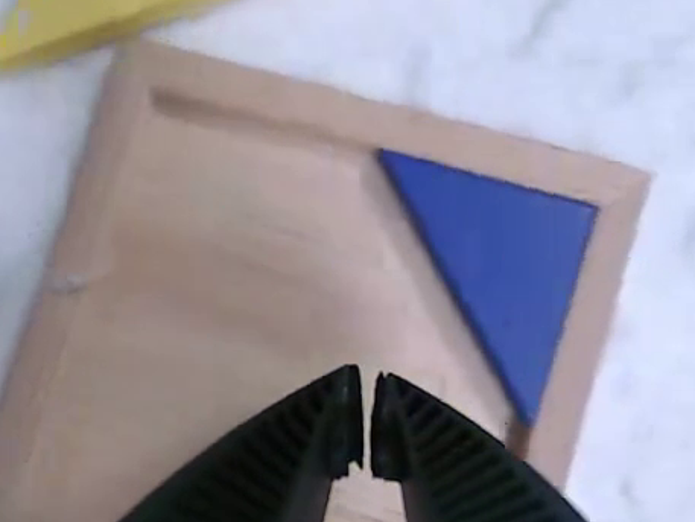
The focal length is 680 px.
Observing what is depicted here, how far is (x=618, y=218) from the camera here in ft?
0.461

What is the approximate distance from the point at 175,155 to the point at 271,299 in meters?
0.038

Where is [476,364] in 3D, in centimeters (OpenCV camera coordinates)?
(2.8, 2.2, 14.6)

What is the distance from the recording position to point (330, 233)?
15.1 centimetres

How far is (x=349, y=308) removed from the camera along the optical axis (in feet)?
0.489

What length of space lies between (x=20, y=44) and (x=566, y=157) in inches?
4.63

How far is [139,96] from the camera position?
0.156 m

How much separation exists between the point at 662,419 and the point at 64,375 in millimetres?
129

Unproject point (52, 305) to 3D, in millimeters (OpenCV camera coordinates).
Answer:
(-64, 10, 155)

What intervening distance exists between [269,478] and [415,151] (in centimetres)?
7.7

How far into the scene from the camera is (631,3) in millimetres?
149

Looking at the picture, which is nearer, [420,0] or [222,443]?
[222,443]

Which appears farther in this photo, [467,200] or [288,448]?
[467,200]

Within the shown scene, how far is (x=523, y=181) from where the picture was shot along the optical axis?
0.143 metres

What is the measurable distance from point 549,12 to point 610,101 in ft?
0.078

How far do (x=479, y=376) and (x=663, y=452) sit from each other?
0.042 metres

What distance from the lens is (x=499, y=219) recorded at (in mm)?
143

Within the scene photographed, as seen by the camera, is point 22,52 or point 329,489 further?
point 22,52

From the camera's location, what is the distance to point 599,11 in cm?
15.0

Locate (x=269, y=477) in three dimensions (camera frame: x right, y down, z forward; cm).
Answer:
(-1.1, 3.0, 9.7)

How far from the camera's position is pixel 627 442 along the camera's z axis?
0.142 metres
